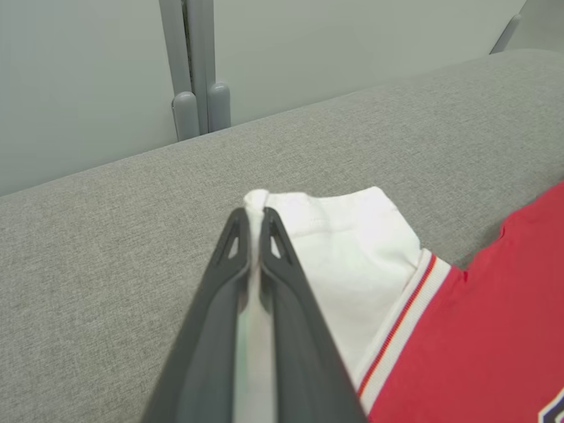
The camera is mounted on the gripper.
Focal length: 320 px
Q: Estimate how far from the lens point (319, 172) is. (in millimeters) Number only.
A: 261
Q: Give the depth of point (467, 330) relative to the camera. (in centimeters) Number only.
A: 19
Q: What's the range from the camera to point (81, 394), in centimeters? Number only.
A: 15
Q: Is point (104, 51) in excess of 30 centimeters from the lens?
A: yes
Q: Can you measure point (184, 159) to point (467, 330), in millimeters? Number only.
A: 230
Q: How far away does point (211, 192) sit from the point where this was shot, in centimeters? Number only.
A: 24
